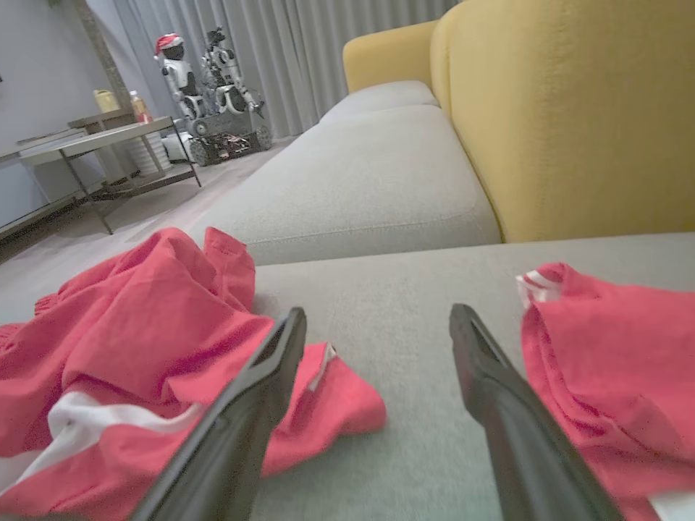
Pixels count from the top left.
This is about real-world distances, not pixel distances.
distance the spot at [265, 137] to the spot at [457, 179] ... 301.4 cm
distance from the spot at [417, 90] to the spot at [17, 394] ... 212.1 cm
estimated depth of the spot at [373, 107] ... 162.1 cm
line length the spot at [617, 461] to the spot at [373, 107] ... 167.5 cm
nearest pick (the spot at [617, 461], the spot at [417, 90]) ... the spot at [617, 461]
closer one (the spot at [474, 217], the spot at [17, 394]) ... the spot at [17, 394]
the spot at [457, 179] range from camera ... 62.2 cm
estimated depth of the spot at [265, 137] ... 333.0 cm
